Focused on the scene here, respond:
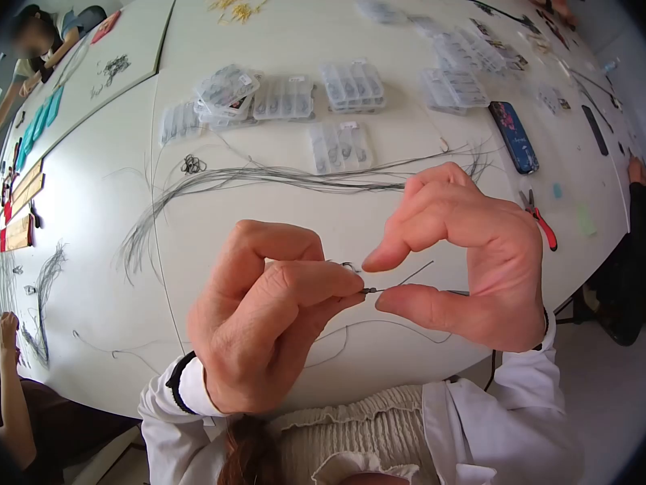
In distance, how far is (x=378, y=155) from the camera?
29.0 centimetres

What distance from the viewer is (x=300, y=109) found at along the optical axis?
0.879ft

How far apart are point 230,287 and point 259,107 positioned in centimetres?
25.8

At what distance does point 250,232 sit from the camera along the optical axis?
0.088m

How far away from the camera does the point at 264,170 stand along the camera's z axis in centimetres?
28.2

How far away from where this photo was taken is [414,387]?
0.236m

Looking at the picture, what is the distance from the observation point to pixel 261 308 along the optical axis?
7.6 centimetres

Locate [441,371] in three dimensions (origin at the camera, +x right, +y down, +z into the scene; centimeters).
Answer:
(16.0, 17.5, 27.7)

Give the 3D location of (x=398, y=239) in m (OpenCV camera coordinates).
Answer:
(0.031, -0.001, 0.098)

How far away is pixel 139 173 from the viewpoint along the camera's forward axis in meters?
0.289

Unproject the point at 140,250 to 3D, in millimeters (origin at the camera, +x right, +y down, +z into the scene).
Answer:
(-250, 12, 274)

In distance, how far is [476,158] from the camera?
29.7 cm

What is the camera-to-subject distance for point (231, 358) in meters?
0.077

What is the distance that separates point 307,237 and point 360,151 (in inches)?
8.87
